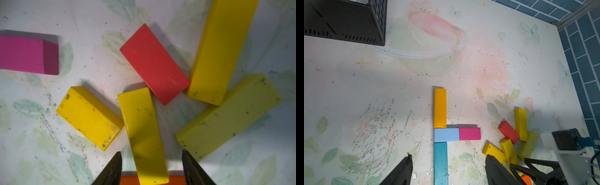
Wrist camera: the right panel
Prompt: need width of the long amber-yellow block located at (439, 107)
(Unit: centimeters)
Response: 2.9 cm.

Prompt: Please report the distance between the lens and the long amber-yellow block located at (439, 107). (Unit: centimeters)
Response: 24.5 cm.

